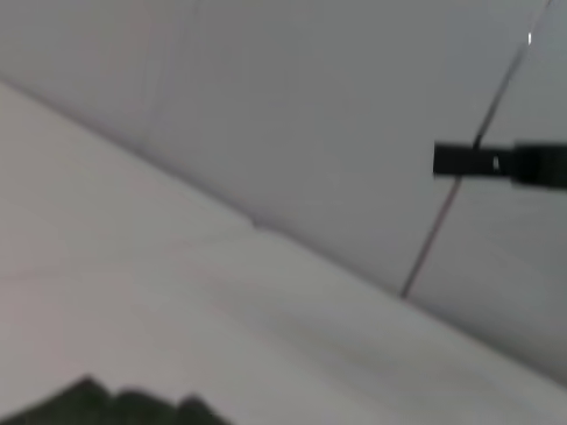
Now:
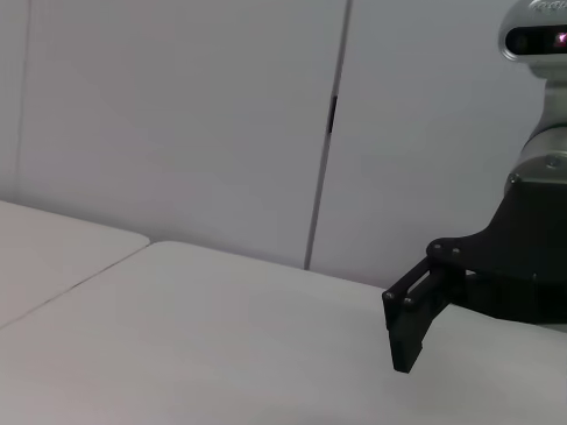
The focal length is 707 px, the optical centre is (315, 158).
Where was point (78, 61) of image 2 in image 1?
[235, 37]
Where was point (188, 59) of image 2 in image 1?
[340, 60]
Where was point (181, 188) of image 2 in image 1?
[296, 185]
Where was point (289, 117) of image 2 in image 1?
[426, 142]
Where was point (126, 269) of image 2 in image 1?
[225, 246]
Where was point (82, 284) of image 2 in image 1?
[181, 247]
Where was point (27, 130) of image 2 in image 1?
[168, 91]
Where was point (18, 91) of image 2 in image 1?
[171, 52]
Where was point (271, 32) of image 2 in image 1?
[432, 52]
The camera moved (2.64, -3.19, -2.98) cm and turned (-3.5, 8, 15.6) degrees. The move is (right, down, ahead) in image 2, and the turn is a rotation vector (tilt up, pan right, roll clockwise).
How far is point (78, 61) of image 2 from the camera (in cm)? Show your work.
Match in image 1: (235, 37)
Lens distortion: small
Without the rotation = (235, 37) rotated by (3.5, -8, -15.6) degrees = (95, 29)
Parallax in y = 29 − 61 = -32 px
Pixels from centre = 29 − 158 = -129 px
Depth = (focal length × move down − pixels from centre × move ahead) / parallax = (707 × (-3.19) − (-129) × (-2.98)) / (-32) = (-2255.33 − 384.42) / (-32) = -2639.75 / (-32) = 82.5 cm
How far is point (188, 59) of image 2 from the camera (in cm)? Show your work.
Match in image 1: (340, 60)
Lens distortion: small
Without the rotation = (340, 60) rotated by (3.5, -8, -15.6) degrees = (208, 25)
Parallax in y = 25 − 59 = -34 px
Pixels from centre = 25 − 158 = -133 px
Depth = (focal length × move down − pixels from centre × move ahead) / parallax = (707 × (-3.19) − (-133) × (-2.98)) / (-34) = (-2255.33 − 396.34) / (-34) = -2651.67 / (-34) = 78.0 cm
